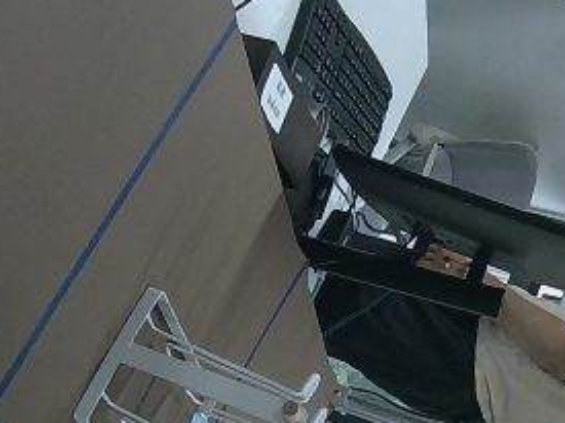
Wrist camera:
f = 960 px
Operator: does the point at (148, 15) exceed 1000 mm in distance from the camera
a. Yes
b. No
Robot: b.
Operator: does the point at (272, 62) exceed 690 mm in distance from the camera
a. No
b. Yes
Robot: b.
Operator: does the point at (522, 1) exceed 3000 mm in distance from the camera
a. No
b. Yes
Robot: a.
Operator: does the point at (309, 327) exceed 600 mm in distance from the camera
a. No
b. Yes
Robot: b.
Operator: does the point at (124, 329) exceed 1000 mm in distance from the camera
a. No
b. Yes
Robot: a.
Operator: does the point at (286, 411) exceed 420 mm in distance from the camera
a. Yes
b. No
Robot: a.
